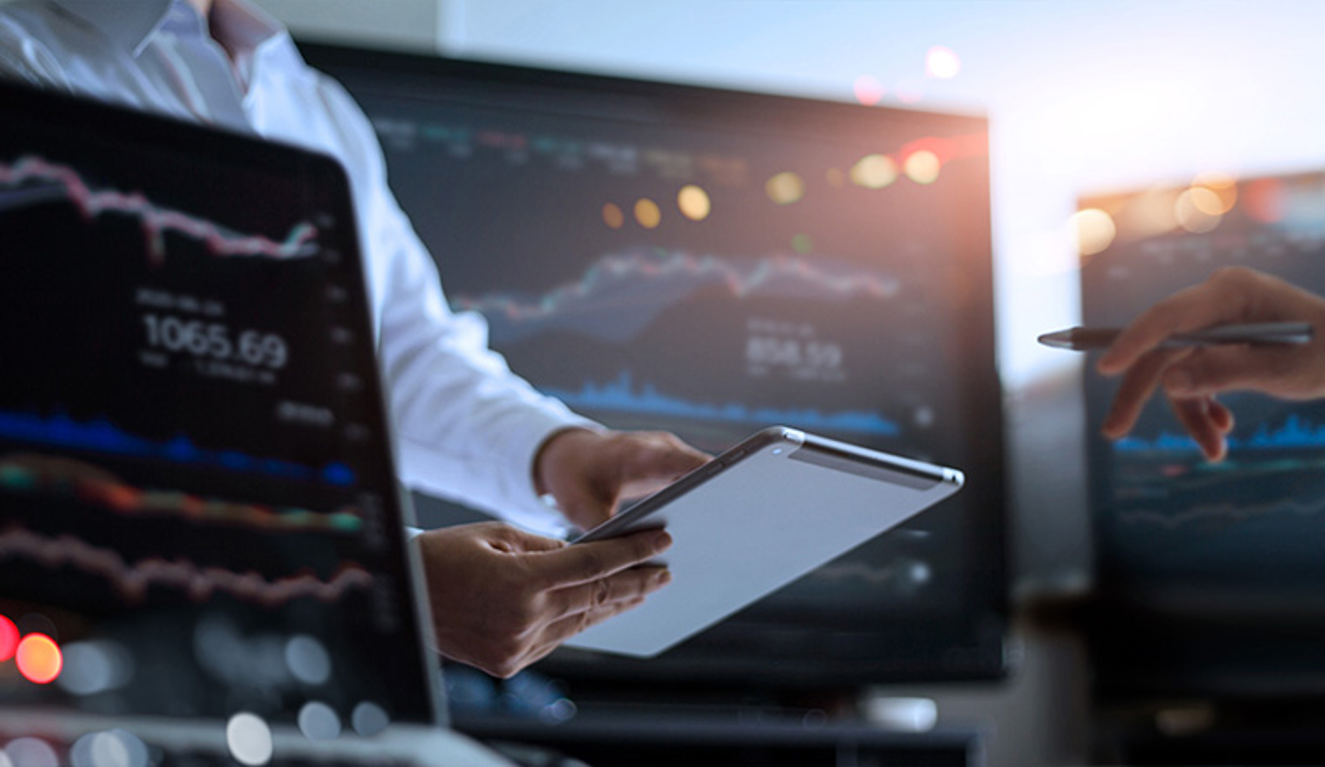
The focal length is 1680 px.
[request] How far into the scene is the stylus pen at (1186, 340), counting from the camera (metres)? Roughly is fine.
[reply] Depth: 0.92 metres.
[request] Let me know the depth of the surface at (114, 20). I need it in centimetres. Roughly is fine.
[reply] The camera is 106 centimetres from the surface at (114, 20).
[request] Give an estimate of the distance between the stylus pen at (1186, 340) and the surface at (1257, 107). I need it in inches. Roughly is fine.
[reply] My estimate is 16 inches.
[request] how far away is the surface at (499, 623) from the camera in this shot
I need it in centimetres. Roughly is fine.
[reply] It's about 81 centimetres away.
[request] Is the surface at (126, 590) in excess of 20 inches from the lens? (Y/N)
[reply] Y
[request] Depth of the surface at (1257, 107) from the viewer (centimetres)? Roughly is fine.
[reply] It's 125 centimetres away.
